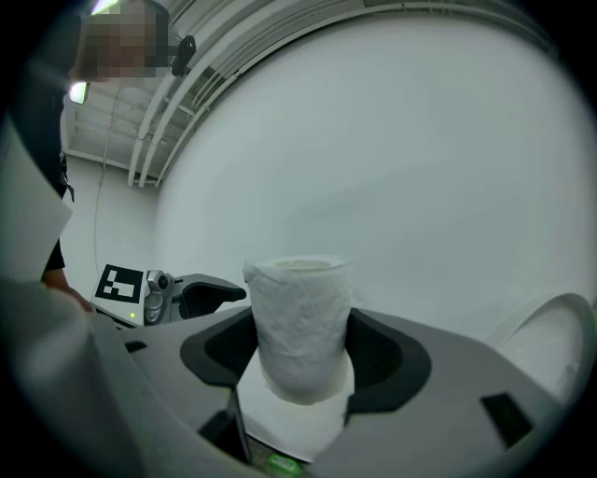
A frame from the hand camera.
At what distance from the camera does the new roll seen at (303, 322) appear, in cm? 8.3 cm
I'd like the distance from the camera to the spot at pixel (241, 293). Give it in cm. 21.1 cm
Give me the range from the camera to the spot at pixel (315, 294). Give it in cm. 8.1 cm
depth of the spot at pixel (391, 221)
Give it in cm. 24.3 cm
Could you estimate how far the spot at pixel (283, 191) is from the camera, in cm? 37.3 cm
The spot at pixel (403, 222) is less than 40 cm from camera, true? Yep
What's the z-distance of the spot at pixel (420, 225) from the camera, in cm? 21.6 cm
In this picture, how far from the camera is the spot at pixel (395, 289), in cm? 23.1 cm
